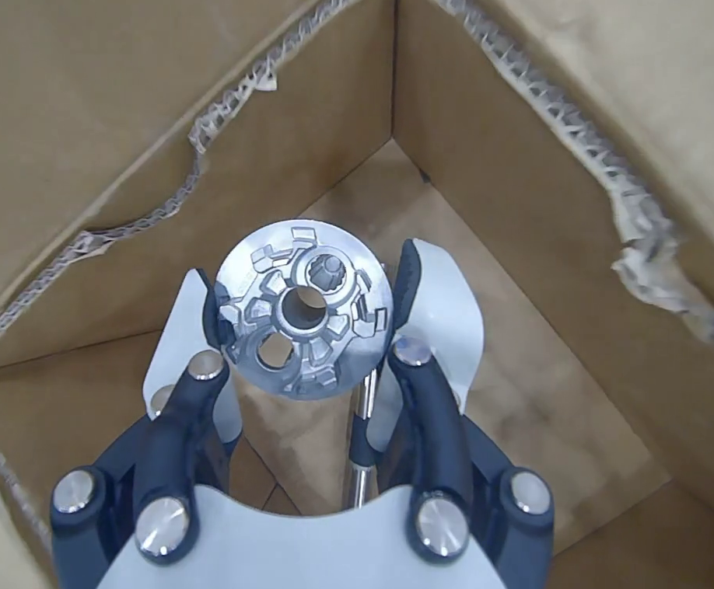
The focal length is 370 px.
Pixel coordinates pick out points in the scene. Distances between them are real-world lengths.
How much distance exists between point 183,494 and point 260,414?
0.721 feet

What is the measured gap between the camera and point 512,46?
0.324 feet

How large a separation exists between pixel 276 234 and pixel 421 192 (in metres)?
0.16

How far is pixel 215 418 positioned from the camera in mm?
85

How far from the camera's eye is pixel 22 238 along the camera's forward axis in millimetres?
111

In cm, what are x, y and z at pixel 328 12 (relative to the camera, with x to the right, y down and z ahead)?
(-0.8, -8.5, 10.4)

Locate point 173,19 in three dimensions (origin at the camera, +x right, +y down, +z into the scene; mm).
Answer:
(-47, -69, 83)

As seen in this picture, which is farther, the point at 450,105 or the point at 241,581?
the point at 450,105

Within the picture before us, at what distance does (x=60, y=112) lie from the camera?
0.09 m

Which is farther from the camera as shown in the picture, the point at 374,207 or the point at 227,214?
the point at 374,207

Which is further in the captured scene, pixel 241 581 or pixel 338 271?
pixel 338 271

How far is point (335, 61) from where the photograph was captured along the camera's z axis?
5.06 inches

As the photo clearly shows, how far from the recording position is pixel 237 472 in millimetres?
252

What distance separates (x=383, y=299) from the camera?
0.373 feet

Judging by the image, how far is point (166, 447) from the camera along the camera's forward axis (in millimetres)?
71

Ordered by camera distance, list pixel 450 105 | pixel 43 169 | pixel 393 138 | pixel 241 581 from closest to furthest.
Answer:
pixel 241 581 < pixel 43 169 < pixel 450 105 < pixel 393 138

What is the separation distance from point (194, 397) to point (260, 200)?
13.1cm

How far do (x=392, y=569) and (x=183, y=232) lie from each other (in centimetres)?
14.9

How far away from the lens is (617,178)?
101 millimetres

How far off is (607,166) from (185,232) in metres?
0.16

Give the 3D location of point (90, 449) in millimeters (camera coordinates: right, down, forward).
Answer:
(-124, 74, 170)

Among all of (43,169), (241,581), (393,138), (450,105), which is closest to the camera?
(241,581)
